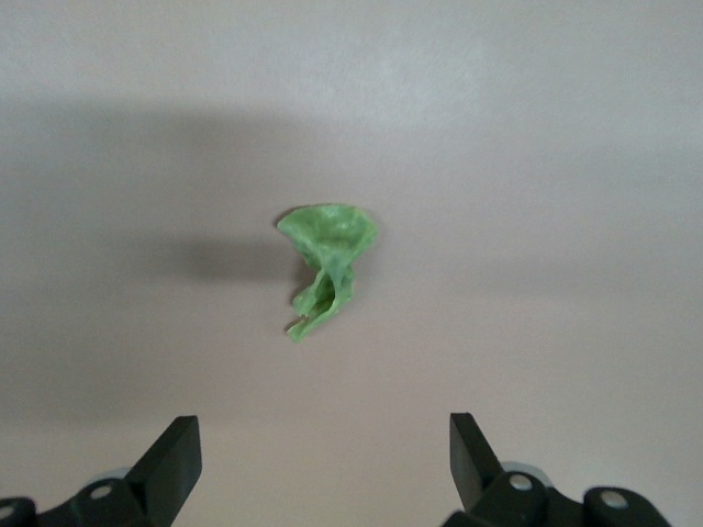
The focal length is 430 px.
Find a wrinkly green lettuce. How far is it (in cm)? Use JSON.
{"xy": [331, 235], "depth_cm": 34.1}
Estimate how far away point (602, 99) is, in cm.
33.5
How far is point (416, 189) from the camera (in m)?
0.346
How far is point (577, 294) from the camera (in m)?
0.394
